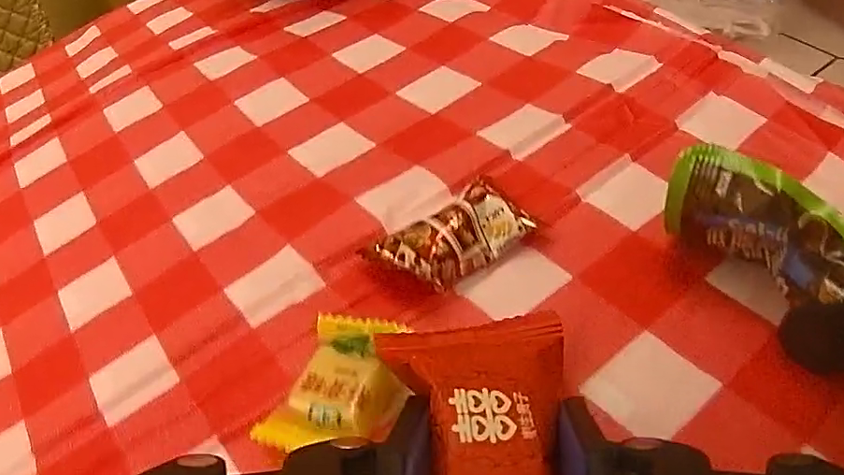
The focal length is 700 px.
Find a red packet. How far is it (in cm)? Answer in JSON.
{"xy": [490, 439], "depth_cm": 13.9}
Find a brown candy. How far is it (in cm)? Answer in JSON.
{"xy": [452, 242], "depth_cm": 21.0}
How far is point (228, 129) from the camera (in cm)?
29.5
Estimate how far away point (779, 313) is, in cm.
19.4
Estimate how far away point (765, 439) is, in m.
0.165
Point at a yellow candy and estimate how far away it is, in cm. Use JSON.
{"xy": [336, 387], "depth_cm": 17.8}
